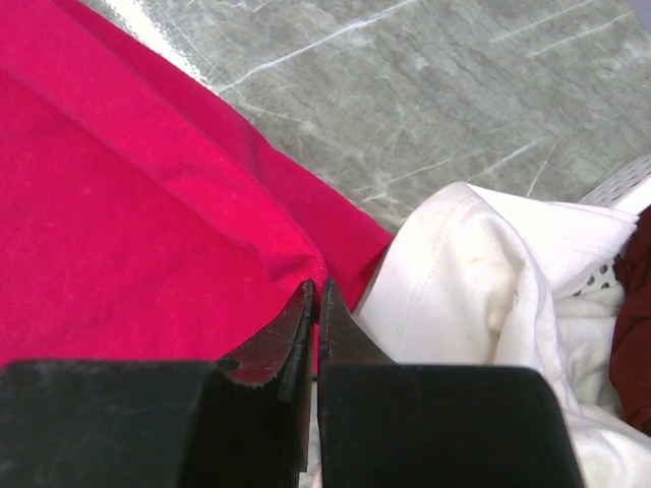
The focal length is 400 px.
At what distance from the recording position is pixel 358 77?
0.239 metres

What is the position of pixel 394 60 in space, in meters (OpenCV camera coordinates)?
(0.036, -0.109, 0.240)

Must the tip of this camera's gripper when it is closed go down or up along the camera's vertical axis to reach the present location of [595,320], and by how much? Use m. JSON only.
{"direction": "down", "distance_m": 0.029}

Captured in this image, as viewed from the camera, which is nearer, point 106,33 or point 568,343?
point 106,33

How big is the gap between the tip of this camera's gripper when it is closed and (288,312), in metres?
0.039

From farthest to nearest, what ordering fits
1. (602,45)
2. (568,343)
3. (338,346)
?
(602,45), (568,343), (338,346)

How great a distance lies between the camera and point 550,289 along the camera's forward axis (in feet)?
0.545

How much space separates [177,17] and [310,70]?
0.080 meters

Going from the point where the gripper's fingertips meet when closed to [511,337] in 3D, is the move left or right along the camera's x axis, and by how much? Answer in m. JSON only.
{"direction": "right", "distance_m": 0.070}

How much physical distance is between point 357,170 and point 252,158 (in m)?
0.065

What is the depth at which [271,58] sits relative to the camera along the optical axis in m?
0.232

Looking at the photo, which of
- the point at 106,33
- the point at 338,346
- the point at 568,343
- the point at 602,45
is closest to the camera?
the point at 338,346

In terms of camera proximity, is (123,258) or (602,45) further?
(602,45)

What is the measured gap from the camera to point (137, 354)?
234 millimetres

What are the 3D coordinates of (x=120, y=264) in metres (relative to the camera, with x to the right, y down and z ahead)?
(-0.123, 0.013, 0.230)

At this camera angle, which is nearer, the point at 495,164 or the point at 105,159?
the point at 105,159

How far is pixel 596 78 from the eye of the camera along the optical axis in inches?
10.04

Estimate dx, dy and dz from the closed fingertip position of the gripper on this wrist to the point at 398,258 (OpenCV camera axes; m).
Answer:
(0.031, -0.012, 0.013)

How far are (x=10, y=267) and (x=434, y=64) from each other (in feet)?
0.899

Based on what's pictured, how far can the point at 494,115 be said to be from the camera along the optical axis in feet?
0.819

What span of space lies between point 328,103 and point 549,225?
5.51 inches

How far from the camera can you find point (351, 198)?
0.244 meters

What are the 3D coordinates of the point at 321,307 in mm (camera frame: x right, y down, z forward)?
(-3, 19, 115)

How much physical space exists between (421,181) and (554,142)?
3.63 inches

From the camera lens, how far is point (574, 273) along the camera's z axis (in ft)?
0.545

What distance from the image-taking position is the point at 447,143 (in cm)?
24.8
